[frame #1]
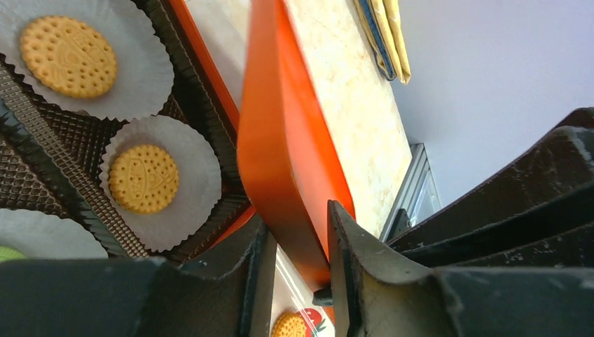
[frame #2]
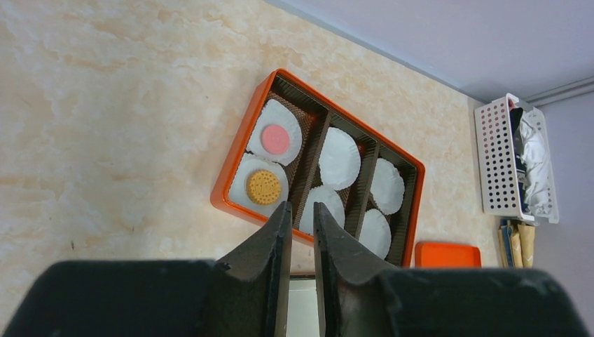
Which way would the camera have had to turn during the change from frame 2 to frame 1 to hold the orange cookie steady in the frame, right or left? left
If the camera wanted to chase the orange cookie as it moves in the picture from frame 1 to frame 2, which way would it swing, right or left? right
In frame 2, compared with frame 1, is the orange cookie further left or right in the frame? right
